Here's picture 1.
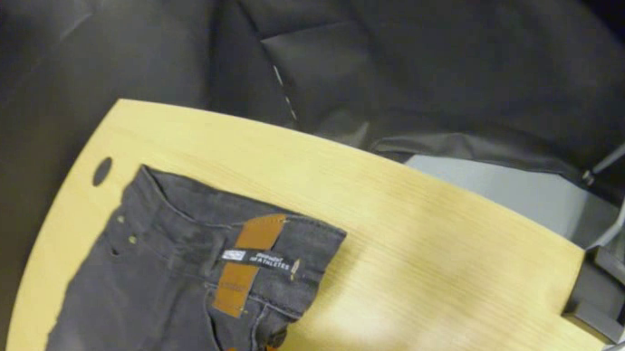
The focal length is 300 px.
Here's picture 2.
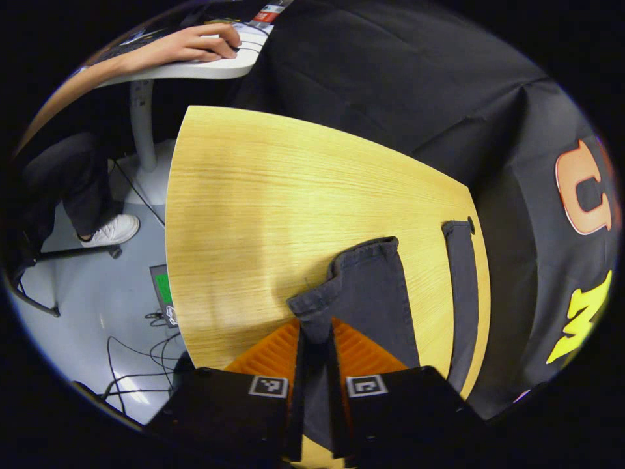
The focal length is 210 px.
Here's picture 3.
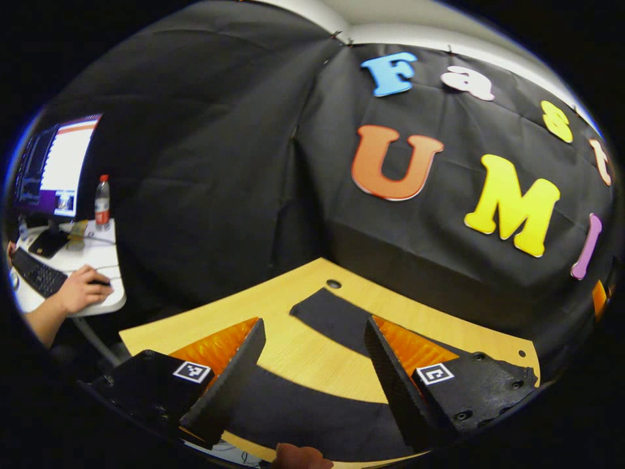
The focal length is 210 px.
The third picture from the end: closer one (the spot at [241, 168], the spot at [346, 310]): spot at [346, 310]
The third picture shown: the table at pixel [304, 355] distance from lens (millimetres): 359
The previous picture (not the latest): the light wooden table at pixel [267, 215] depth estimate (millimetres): 157
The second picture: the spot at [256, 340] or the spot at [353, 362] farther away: spot at [256, 340]
